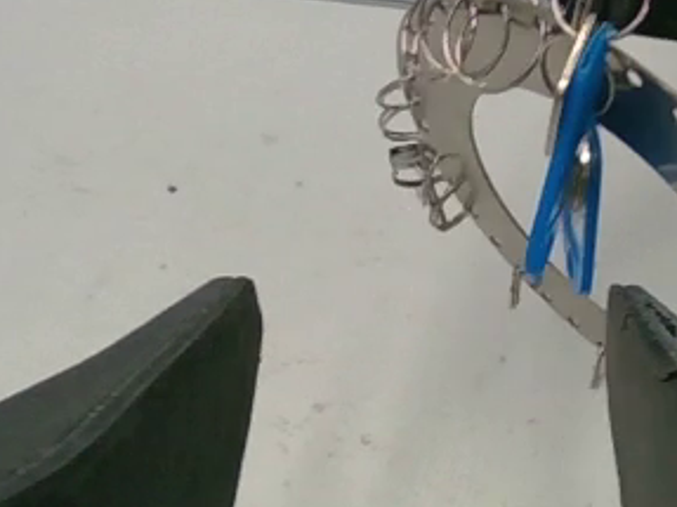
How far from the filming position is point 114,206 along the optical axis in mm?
698

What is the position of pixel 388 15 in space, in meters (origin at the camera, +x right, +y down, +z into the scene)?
(0.042, -0.196, 0.830)

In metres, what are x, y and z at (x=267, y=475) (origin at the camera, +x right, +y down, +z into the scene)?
(-0.034, 0.113, 0.540)

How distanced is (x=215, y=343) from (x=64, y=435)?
3.7 centimetres

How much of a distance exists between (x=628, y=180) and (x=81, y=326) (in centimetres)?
35.6

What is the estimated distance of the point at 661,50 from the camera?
76.5cm

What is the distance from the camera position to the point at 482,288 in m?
0.61

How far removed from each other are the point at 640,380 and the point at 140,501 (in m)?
0.06

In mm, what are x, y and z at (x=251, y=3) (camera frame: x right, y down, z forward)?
(-71, -211, 864)

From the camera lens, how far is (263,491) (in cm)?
53.3

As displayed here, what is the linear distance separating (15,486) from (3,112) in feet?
2.46

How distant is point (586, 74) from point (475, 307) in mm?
425

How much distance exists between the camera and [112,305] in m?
0.63

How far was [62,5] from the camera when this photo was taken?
88.5 cm

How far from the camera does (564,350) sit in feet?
1.88

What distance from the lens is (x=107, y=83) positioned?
0.80 metres

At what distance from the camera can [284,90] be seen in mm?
769

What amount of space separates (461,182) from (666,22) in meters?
0.06
